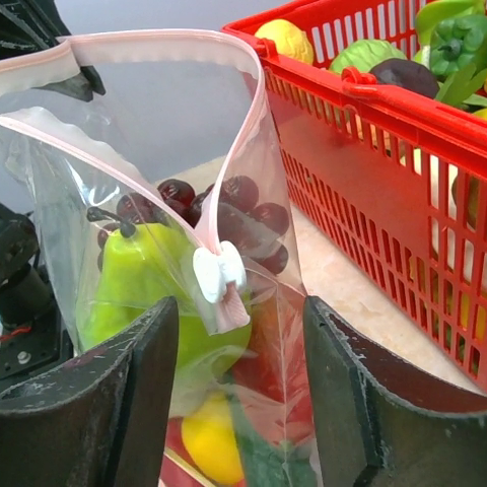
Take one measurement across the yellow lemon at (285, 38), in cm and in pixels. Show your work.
True span ≈ 6.3 cm
Edges: (265, 24), (312, 57)
Span in pixels = √((312 − 265)² + (57 − 24)²) = 57 px
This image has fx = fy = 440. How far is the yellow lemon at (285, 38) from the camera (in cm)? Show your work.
Depth = focal length × true span / span in pixels = 440 × 6.3 / 57 = 48.6 cm
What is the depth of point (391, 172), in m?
0.305
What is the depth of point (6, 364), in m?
0.485
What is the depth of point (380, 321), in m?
0.430
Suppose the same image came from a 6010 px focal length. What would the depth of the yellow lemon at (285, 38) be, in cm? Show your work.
Depth = focal length × true span / span in pixels = 6010 × 6.3 / 57 = 664.3 cm
